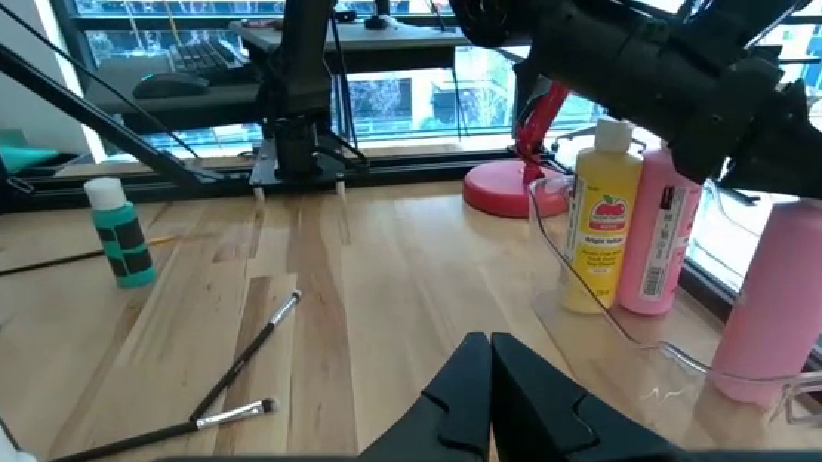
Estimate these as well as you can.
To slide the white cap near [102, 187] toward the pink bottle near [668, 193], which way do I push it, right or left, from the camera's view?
right

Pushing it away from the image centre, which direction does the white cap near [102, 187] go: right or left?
left

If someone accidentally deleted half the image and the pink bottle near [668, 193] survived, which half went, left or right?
left

